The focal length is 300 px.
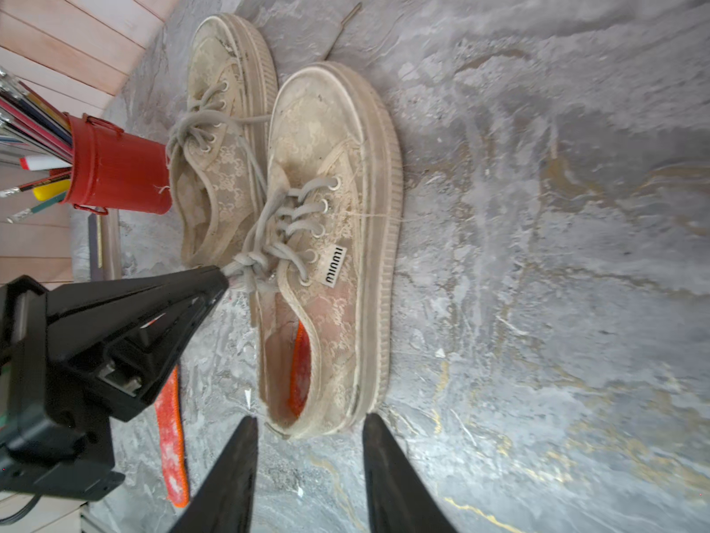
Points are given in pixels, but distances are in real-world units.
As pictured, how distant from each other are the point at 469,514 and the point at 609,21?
0.894 feet

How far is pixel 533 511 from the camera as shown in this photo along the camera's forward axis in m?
0.190

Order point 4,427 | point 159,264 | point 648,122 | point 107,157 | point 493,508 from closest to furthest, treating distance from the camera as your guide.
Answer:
1. point 4,427
2. point 648,122
3. point 493,508
4. point 107,157
5. point 159,264

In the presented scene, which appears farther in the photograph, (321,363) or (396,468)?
(321,363)

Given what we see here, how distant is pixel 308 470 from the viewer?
269 millimetres

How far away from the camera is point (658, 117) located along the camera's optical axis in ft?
0.541

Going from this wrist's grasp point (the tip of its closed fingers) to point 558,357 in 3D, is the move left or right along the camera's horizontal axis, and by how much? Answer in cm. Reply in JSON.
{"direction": "right", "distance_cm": 12.4}

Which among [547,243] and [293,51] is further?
[293,51]

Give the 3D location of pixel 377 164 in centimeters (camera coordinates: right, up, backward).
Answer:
(1.3, 6.2, -19.6)

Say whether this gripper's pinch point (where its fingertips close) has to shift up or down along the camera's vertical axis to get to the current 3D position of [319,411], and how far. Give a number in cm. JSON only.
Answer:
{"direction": "down", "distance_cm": 3.3}

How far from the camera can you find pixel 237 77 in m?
0.249

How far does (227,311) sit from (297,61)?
0.250m

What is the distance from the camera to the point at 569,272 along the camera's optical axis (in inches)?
7.13

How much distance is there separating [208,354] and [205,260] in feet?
0.587

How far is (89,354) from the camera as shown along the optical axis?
0.398 ft

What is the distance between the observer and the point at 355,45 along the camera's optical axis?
242 millimetres

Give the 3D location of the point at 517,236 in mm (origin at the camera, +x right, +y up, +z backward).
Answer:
(94, 16, -192)

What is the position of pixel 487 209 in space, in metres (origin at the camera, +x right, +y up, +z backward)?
(0.081, 0.033, -0.199)

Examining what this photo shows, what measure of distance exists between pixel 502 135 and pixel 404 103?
0.232 feet

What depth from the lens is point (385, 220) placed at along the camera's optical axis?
0.675 ft

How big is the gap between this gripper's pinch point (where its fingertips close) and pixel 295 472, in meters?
0.228

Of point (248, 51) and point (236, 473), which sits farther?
point (248, 51)

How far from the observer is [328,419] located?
0.189 meters

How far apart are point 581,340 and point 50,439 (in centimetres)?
25.1

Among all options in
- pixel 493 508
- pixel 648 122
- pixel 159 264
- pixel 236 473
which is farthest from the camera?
pixel 159 264

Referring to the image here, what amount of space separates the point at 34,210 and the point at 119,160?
101mm

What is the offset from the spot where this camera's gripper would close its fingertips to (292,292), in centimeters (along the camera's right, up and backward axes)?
(-2.6, 3.5, -8.3)
